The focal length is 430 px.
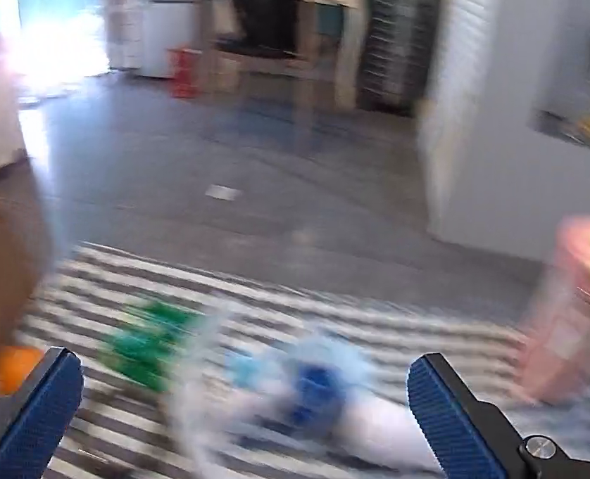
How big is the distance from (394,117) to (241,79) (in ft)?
2.933

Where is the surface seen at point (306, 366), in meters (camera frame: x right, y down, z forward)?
(0.009, 0.090, 0.300)

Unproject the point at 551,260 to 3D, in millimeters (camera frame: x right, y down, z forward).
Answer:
(916, 77, 1351)

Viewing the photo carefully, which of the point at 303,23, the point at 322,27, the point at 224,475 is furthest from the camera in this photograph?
the point at 322,27

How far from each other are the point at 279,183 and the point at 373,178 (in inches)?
15.43

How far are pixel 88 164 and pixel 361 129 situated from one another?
130.1 cm

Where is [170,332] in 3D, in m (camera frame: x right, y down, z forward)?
(-0.098, 0.075, 0.331)

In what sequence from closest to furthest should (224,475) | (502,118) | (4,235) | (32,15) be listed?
1. (224,475)
2. (4,235)
3. (502,118)
4. (32,15)

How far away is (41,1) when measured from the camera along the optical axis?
270.6cm

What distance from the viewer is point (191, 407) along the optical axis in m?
0.296

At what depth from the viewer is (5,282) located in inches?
11.55

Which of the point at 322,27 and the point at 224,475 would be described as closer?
the point at 224,475

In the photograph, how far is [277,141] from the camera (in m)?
1.902

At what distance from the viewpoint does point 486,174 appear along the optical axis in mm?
1234

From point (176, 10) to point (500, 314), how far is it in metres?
2.280

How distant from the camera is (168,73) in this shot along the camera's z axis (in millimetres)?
2465

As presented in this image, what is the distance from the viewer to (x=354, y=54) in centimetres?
218.4

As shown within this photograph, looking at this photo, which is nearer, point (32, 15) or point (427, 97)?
point (427, 97)

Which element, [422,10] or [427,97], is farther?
[427,97]

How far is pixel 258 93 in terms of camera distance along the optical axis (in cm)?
239.9

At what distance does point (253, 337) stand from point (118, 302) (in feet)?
0.420

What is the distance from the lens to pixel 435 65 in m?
2.141

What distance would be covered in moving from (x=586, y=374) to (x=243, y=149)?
1.664 metres
